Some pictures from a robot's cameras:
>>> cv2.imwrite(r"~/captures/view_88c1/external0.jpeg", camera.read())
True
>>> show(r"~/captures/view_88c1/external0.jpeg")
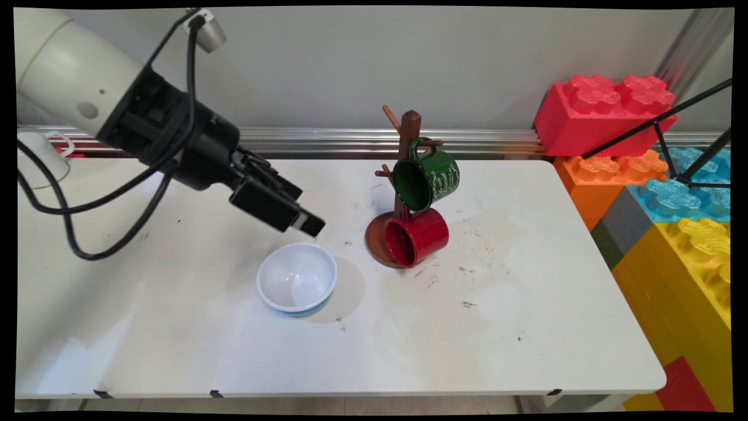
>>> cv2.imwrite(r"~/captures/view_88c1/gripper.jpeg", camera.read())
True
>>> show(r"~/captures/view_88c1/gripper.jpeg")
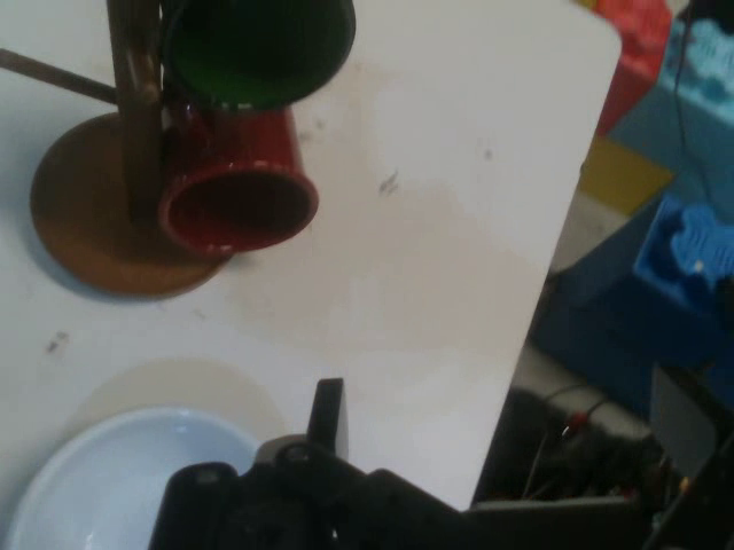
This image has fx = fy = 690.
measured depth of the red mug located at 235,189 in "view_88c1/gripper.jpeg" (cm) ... 49.4
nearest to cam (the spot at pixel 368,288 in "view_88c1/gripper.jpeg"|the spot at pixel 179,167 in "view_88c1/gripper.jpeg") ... spot at pixel 179,167 in "view_88c1/gripper.jpeg"
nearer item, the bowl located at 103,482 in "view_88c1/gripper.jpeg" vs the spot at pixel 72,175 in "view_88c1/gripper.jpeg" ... bowl located at 103,482 in "view_88c1/gripper.jpeg"
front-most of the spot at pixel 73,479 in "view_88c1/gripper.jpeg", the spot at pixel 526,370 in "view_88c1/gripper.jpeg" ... spot at pixel 73,479 in "view_88c1/gripper.jpeg"
